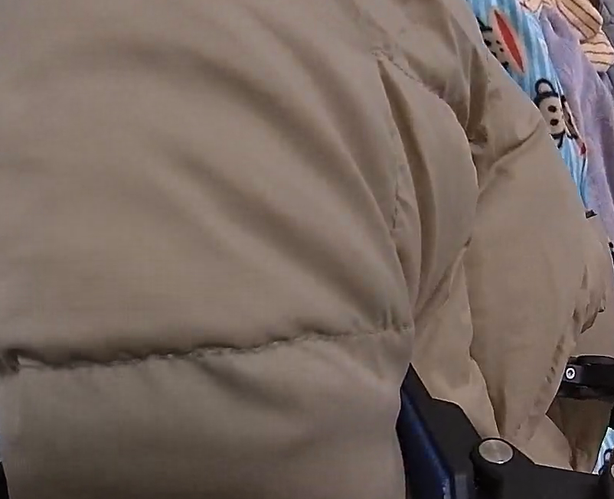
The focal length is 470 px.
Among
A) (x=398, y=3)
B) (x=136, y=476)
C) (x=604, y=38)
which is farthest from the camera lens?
(x=604, y=38)

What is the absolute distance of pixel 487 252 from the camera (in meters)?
0.132

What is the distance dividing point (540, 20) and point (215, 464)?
0.672m

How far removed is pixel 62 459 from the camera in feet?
0.191

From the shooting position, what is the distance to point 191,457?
0.202 feet

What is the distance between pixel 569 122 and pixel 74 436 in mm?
628

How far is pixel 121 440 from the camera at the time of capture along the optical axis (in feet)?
0.196

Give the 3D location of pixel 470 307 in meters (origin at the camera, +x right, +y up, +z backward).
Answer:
(0.046, -0.016, -0.127)

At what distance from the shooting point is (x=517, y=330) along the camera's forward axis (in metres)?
0.129

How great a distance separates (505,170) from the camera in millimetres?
138

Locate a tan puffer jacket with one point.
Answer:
(209, 109)

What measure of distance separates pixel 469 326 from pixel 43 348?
4.07 inches

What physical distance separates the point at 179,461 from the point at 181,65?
0.066m

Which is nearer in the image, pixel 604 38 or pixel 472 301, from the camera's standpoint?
pixel 472 301

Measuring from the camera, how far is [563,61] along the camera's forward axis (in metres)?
0.523

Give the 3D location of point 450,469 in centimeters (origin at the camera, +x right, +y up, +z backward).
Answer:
(2.9, -4.2, -8.1)

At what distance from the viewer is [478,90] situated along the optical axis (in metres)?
0.131
